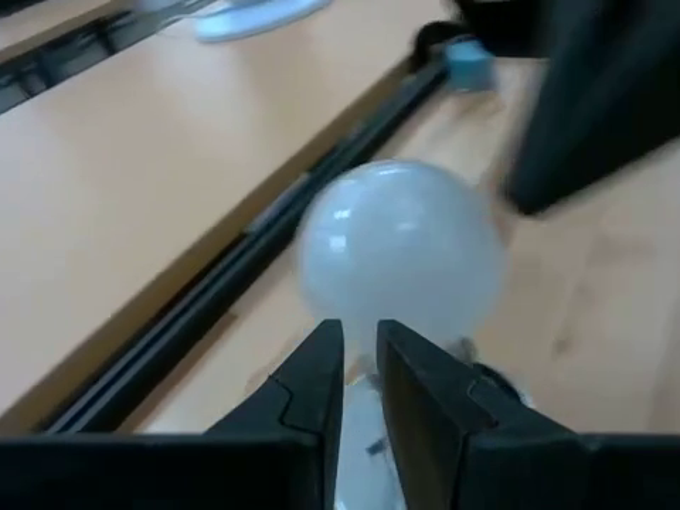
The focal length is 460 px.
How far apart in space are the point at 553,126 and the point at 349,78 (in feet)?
1.59

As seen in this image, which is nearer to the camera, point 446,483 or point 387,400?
point 446,483

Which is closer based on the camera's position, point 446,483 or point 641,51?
point 446,483

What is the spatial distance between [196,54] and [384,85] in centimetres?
44.8

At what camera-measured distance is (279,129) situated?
0.50 metres

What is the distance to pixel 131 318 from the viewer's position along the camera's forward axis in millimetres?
337

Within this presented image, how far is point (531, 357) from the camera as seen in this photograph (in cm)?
24.3

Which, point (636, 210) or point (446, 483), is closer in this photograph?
point (446, 483)

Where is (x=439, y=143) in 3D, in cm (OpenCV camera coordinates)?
(9.0, -10.0, 42.0)

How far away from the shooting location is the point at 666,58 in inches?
4.29

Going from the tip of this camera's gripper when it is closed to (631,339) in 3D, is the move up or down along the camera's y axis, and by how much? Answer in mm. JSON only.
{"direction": "down", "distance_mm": 23}

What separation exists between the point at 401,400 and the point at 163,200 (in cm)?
41.3

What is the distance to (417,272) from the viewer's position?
119 millimetres

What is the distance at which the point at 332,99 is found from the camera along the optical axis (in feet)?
1.73

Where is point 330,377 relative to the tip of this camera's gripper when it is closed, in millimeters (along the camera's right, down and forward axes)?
(-6, 0, -36)

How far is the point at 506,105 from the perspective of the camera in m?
0.44

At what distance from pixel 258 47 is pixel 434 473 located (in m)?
0.81

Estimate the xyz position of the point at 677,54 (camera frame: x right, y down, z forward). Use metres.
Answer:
(0.078, -0.046, 0.109)

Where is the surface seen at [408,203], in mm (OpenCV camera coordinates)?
(18, -14, 122)

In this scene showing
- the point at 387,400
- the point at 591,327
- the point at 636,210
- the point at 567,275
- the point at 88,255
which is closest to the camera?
the point at 387,400

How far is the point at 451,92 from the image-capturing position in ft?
1.61

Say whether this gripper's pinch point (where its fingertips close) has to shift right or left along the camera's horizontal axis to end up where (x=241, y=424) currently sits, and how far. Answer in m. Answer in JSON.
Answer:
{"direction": "left", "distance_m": 0.018}

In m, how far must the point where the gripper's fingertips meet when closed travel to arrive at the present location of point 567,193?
0.07

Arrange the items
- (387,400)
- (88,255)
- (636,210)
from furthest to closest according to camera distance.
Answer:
(88,255), (636,210), (387,400)

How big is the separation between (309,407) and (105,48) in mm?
3084

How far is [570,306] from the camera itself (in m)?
0.26

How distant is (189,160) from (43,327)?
0.767ft
